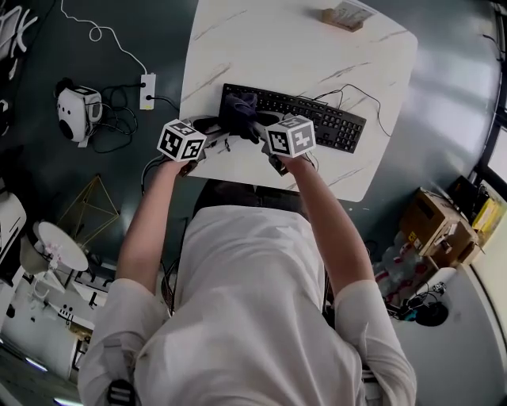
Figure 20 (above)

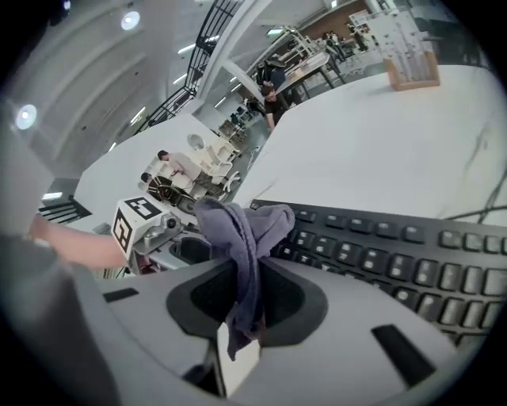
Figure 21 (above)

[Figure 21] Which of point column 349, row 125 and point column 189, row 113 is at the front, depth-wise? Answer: Point column 349, row 125.
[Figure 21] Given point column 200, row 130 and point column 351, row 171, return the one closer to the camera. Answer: Point column 351, row 171.
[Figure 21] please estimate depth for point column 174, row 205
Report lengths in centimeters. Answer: 207.4 cm.
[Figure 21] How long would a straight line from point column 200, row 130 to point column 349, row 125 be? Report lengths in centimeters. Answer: 427.6 cm.
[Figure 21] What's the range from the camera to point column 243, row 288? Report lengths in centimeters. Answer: 9.6 cm.
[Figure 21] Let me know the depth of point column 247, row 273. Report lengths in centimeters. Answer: 9.5 cm.
